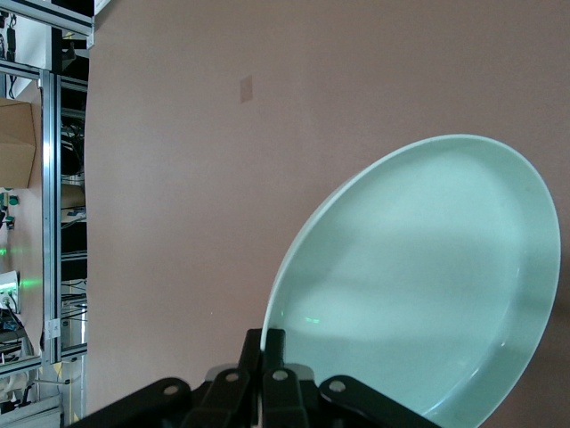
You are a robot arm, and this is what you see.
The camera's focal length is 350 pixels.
What's the depth of the surface at (x=402, y=337) in this frame? (in mm) Format: JSON
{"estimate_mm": 176}
distance camera the surface at (x=131, y=356)
(in mm) Format: JSON
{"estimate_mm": 698}
Is distance camera to the surface at (x=306, y=292) smaller than 94 millimetres? Format: JSON
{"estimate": false}
Length of the straight line joining the surface at (x=308, y=374) and the surface at (x=402, y=337)? (in mm) Format: JSON
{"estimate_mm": 62}
Report the depth value at the surface at (x=325, y=61). (in mm) Format: JSON
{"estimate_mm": 328}
Check whether the distance from the camera to the surface at (x=484, y=163) is below 110 millimetres. Format: JSON
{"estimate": false}
what is distance of the surface at (x=308, y=374) to the camera
(in mm) Format: JSON
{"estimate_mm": 139}
i need the depth for the surface at (x=214, y=205)
(in mm) Format: JSON
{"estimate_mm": 469}
